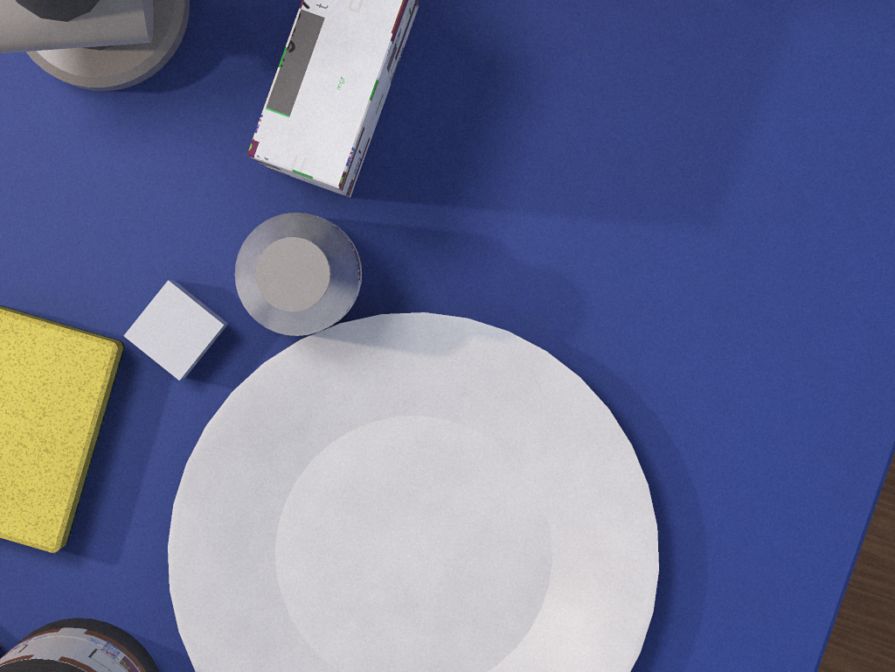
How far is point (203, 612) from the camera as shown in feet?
4.633

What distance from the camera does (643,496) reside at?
140.7 centimetres

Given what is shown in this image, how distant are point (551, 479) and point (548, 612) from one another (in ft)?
0.192

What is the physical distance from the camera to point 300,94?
1263 millimetres

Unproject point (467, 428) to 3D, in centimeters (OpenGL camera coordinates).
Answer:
(0.9, -4.0, -142.6)

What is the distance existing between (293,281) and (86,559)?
0.643ft

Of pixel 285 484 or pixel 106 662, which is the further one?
pixel 285 484

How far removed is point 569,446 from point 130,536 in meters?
0.197

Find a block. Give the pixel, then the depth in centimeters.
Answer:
(176, 329), 139.8 centimeters

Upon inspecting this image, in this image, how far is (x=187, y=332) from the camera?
4.587 ft

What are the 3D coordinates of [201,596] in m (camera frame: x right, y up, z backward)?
(-0.107, -0.113, -1.412)

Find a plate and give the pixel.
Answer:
[413, 512]

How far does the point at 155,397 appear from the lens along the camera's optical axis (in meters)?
1.429

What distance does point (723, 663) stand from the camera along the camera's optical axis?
4.700 feet

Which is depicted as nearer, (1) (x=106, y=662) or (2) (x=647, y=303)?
(1) (x=106, y=662)

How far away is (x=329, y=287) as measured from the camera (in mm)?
1327

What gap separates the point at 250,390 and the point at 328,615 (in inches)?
4.18

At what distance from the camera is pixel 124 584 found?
1.431 m
